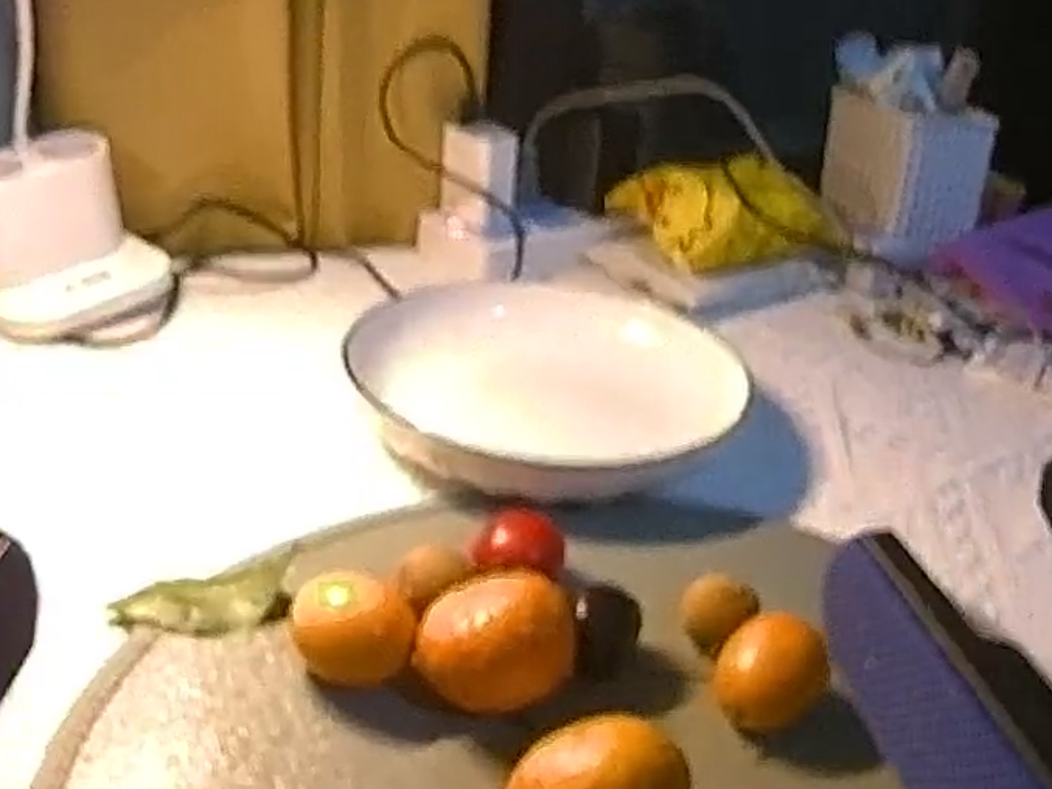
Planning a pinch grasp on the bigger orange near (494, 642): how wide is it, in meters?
0.042
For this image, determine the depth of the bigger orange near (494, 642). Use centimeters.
23.0
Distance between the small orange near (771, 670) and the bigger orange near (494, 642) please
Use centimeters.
7.8
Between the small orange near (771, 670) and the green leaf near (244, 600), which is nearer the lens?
small orange
